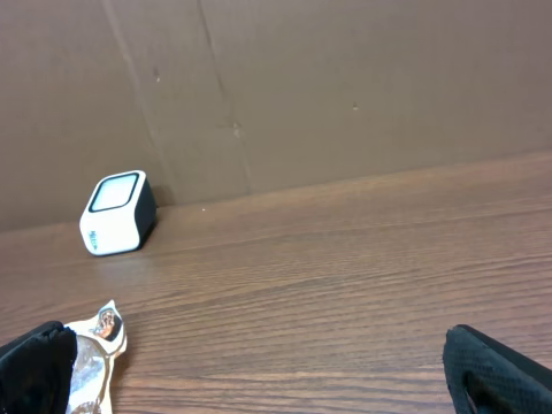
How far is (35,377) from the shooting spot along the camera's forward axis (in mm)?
74

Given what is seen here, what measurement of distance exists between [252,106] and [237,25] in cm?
11.8

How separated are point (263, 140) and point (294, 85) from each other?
10.1 cm

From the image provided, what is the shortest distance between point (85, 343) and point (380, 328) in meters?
0.273

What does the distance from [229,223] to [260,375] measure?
0.293 metres

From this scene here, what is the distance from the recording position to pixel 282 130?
1.969 feet

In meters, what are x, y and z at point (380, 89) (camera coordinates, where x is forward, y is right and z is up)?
(0.552, 0.153, 0.174)

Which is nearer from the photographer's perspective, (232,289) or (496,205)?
(232,289)

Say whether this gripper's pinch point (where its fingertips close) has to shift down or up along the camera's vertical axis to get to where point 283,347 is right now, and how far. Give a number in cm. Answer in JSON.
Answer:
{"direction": "down", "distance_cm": 9.0}

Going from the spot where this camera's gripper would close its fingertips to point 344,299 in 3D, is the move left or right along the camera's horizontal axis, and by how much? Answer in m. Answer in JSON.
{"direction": "right", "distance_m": 0.070}

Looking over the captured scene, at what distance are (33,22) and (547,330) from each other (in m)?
0.771

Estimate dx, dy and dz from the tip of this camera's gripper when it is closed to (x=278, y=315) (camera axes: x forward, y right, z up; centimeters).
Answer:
(27.3, 0.5, -7.3)

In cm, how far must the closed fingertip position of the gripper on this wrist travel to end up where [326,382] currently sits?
22.3

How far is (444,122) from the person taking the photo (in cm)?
56.1

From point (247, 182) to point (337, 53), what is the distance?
252 millimetres

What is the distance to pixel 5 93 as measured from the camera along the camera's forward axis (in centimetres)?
64.6

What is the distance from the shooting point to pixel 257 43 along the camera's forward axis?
0.546 metres

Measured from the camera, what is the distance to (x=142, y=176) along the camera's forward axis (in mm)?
598

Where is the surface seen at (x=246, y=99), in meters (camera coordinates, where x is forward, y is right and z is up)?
(0.586, -0.046, 0.169)

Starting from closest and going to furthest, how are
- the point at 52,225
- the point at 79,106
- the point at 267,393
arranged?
the point at 267,393 < the point at 79,106 < the point at 52,225

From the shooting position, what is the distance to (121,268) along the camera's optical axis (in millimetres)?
520

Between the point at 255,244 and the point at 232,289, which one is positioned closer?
the point at 232,289

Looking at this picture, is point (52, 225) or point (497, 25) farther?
point (52, 225)

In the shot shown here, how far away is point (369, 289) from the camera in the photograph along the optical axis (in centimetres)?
37.4

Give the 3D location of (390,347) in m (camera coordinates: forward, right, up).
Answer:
(0.305, 0.093, -0.115)

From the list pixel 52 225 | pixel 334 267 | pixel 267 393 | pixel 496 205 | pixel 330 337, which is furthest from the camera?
pixel 52 225

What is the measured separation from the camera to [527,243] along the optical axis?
0.383 m
